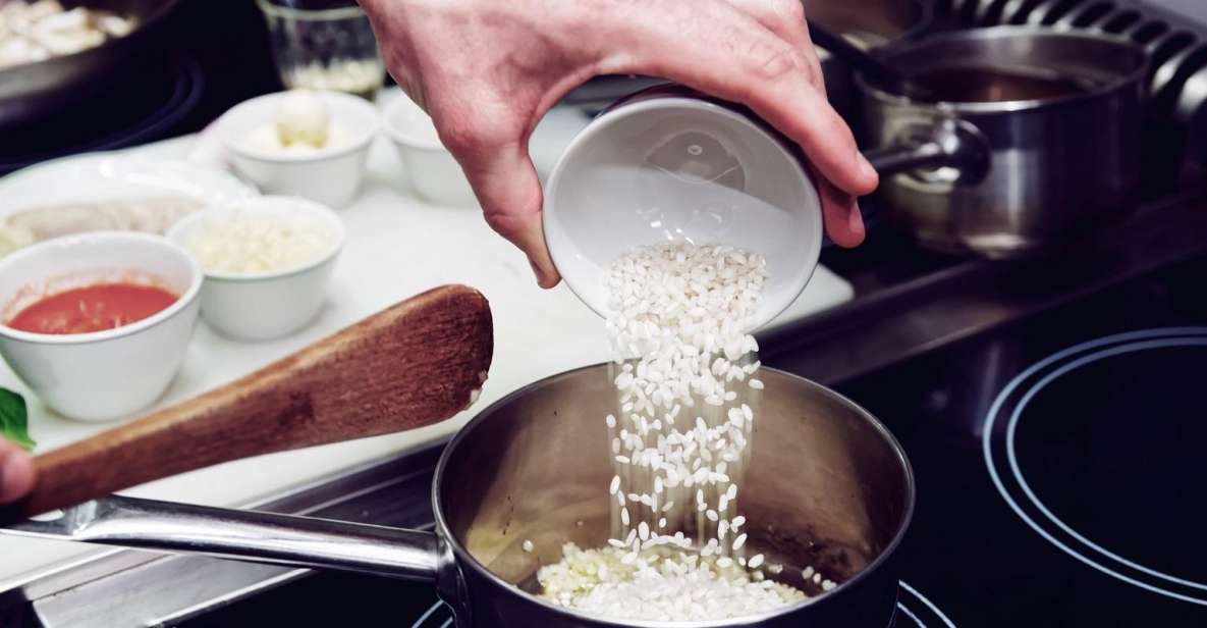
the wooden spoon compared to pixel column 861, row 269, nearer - the wooden spoon
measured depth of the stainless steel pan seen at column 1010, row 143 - 894 mm
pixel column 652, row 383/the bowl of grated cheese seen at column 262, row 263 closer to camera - pixel column 652, row 383
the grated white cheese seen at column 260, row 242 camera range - 937 mm
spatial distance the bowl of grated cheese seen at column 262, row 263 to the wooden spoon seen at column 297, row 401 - 255 mm
